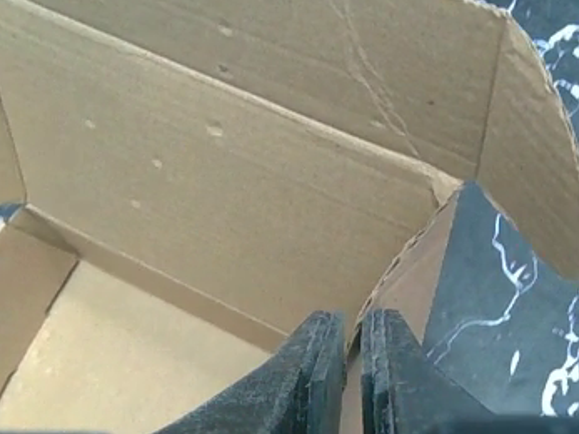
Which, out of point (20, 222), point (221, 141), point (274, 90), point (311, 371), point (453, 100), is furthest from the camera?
point (20, 222)

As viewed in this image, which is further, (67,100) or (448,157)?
(67,100)

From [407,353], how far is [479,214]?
0.726 ft

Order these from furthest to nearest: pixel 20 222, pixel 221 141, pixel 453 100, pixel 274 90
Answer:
pixel 20 222, pixel 221 141, pixel 274 90, pixel 453 100

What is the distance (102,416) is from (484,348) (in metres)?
0.17

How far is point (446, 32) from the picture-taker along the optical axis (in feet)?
0.40

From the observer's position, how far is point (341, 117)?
15.5 cm

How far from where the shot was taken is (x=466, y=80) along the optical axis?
0.419 ft

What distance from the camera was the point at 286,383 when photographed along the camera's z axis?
0.10m

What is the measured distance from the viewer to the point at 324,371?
0.345 ft

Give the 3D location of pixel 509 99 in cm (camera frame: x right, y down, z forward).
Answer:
(4.3, -2.3, 12.6)

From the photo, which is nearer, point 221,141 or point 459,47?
point 459,47

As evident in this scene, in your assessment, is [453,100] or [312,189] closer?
[453,100]

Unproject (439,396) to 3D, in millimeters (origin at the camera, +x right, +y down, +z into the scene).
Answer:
(19, 23, 83)

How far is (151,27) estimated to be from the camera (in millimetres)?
173

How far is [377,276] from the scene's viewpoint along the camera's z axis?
18.8 centimetres

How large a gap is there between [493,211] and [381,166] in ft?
0.56

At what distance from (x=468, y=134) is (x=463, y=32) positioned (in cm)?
2.4

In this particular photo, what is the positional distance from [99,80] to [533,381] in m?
0.21

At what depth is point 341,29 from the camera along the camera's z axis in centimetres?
13.7

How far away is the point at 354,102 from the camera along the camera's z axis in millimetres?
149

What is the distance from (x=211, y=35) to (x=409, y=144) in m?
0.05

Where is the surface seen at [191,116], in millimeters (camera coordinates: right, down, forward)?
(-26, -27, 187)
